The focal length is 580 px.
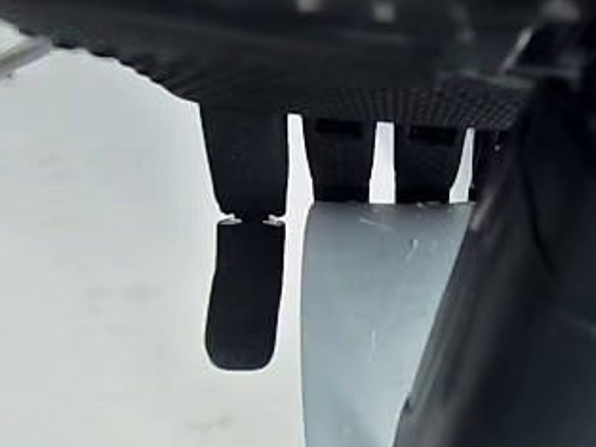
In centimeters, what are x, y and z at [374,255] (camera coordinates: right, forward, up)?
(1.6, 12.5, -0.7)

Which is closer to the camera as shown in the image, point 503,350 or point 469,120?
point 503,350

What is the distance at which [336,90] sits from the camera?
8.2 centimetres

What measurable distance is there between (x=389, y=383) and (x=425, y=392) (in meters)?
0.045

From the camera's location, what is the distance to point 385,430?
0.112m

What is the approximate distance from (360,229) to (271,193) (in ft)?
0.080

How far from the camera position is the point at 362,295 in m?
0.121

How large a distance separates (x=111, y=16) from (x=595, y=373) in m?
0.054

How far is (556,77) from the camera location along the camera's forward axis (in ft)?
0.181

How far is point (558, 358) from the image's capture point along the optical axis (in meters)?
0.049

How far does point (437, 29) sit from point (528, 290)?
0.083 ft

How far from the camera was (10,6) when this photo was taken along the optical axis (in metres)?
0.062

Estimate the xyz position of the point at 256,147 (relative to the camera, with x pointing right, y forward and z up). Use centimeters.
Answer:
(-0.9, 13.4, 1.6)

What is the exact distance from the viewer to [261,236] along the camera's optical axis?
5.79 inches

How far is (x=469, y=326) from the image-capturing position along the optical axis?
60 millimetres

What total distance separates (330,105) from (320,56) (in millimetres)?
36

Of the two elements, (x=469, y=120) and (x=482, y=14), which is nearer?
(x=482, y=14)

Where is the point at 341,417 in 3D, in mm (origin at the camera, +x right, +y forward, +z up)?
(8, 116, -39)

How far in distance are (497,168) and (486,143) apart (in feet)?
0.203

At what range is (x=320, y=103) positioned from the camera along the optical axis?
0.312 ft
